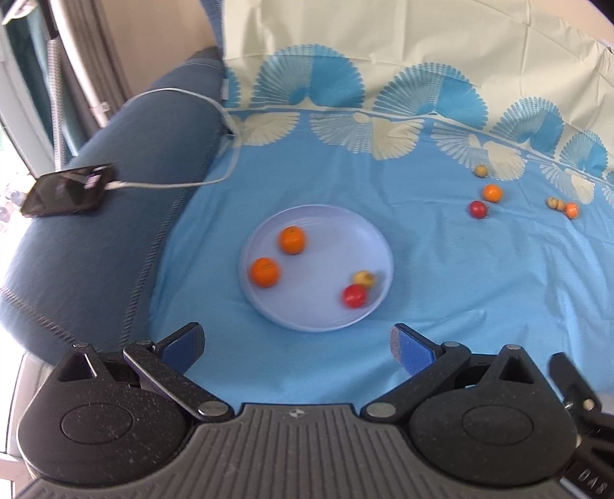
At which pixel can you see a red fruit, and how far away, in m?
(354, 296), 0.335 m

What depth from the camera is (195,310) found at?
1.158 ft

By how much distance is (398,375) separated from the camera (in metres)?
0.293

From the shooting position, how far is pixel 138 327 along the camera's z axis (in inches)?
12.44

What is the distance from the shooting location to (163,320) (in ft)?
1.132

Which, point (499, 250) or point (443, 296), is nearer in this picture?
point (443, 296)

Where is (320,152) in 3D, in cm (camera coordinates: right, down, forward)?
(4.1, -20.4, 52.6)

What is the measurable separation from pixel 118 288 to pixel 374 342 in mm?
313

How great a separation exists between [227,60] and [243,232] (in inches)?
16.23

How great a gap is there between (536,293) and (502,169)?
312 mm

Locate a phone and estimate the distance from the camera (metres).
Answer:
(69,190), 0.264 metres

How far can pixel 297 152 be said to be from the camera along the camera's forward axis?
1.752ft

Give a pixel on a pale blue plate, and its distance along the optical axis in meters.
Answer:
[319, 319], 0.339 meters

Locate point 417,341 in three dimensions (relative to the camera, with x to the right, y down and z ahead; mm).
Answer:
(49, 35, 108)

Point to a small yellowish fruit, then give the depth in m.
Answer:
(365, 278), 0.350 m

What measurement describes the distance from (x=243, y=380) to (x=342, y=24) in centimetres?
65.9

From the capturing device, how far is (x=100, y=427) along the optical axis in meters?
0.044

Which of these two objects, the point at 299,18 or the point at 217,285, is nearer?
the point at 217,285

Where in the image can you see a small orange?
[571, 209]

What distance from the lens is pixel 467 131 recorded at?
1.714 feet

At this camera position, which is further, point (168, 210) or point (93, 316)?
point (168, 210)

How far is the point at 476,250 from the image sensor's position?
0.388 m

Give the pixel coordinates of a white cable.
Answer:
(173, 185)
